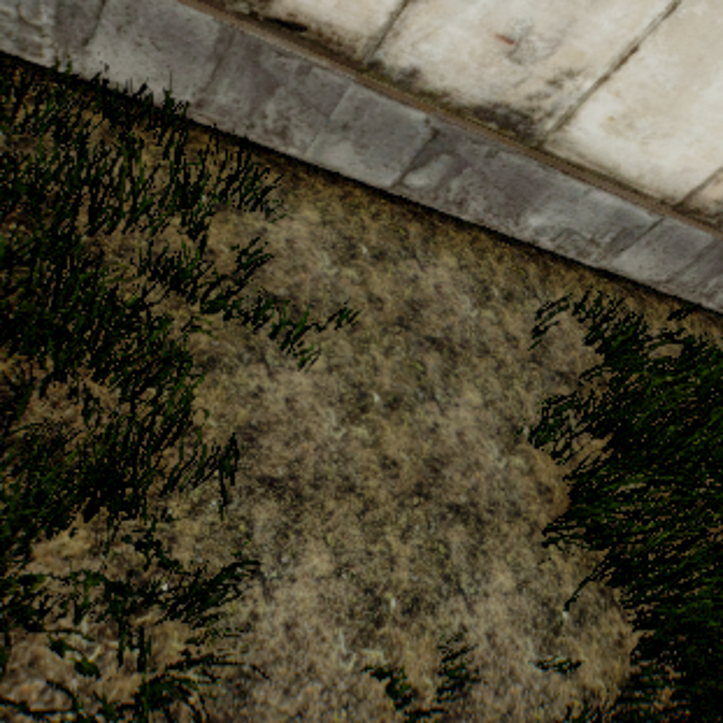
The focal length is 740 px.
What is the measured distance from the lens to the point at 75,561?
9.28 feet

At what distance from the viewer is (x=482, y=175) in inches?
176

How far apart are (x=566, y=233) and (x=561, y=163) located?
658 millimetres

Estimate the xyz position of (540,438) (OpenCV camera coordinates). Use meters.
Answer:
(1.05, 0.43, 4.37)

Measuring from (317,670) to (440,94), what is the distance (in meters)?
2.88

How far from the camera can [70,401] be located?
10.1ft

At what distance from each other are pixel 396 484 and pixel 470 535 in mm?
459

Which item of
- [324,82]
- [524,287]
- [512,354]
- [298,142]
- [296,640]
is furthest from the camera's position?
[524,287]

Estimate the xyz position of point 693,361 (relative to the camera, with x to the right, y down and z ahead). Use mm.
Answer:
(2486, -20, 5458)

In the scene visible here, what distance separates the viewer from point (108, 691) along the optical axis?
2.69 m

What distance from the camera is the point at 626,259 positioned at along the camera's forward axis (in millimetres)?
5273

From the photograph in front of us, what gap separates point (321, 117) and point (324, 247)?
73 cm

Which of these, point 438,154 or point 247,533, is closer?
point 247,533

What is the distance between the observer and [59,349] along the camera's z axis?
2.88 meters

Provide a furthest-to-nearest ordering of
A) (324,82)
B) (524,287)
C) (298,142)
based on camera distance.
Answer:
(524,287)
(298,142)
(324,82)

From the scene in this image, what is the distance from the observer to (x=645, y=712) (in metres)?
3.52

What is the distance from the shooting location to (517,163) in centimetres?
439

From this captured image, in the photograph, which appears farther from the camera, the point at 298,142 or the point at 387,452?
the point at 298,142

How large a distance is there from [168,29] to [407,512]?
260 cm

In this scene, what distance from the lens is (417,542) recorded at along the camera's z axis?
3.60 meters

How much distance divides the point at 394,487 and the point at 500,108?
2168 millimetres

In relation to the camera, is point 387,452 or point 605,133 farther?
point 605,133

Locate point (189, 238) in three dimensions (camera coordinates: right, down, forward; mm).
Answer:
(-857, -636, 3739)
